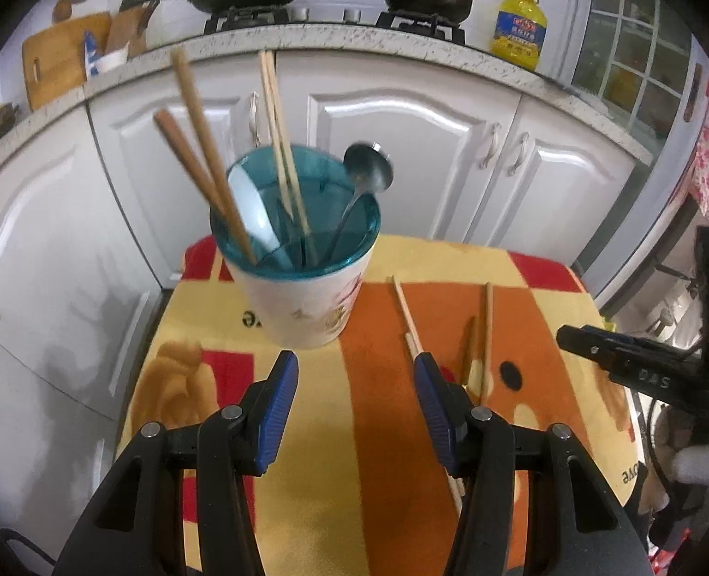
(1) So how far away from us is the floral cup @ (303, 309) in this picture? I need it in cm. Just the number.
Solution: 19.1
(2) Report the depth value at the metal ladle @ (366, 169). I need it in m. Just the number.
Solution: 0.190
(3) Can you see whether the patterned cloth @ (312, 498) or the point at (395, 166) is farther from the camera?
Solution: point at (395, 166)
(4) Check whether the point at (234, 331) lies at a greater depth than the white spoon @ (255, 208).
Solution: yep
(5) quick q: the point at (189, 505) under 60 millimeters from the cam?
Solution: nope
